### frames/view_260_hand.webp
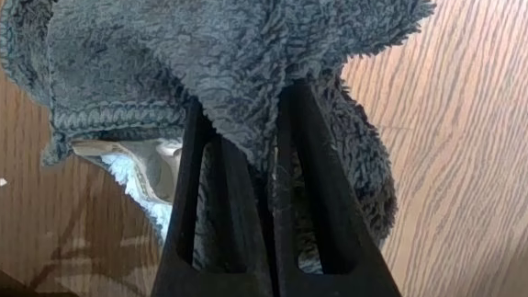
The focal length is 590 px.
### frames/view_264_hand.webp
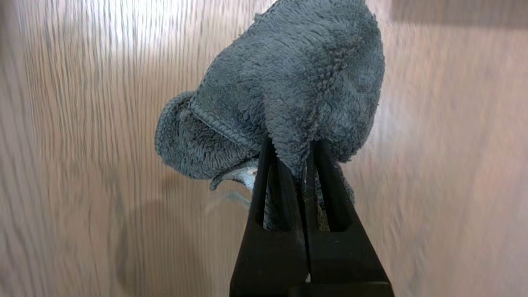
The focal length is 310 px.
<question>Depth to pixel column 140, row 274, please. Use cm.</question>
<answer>Estimated at 41.7 cm.</answer>
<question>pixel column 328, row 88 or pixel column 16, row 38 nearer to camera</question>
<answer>That would be pixel column 328, row 88.</answer>
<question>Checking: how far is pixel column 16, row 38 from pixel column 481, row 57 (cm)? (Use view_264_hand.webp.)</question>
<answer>Best guess: 52.9 cm.</answer>
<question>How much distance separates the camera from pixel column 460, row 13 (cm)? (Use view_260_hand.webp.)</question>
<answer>Around 45.3 cm.</answer>
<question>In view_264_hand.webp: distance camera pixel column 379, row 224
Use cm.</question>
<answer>Somewhere near 39.1 cm.</answer>
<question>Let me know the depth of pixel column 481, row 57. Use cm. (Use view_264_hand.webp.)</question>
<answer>Pixel column 481, row 57 sits about 34.9 cm away.</answer>
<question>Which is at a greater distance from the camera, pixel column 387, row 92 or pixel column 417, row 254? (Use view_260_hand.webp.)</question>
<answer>It would be pixel column 417, row 254.</answer>
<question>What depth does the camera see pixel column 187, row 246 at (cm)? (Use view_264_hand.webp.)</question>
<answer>It's roughly 40.8 cm from the lens.</answer>
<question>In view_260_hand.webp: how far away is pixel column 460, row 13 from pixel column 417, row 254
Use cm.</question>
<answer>I get 22.2 cm.</answer>
